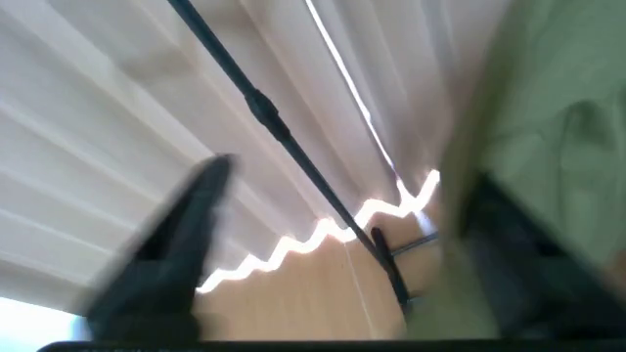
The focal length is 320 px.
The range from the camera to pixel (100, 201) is 83.9 cm.
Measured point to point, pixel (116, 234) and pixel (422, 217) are 97.6 cm apart.
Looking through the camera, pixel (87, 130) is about 68.3 cm away.
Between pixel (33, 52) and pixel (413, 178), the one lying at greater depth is pixel (413, 178).
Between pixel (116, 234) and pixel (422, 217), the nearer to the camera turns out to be pixel (116, 234).
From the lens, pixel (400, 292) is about 99.9 cm away.
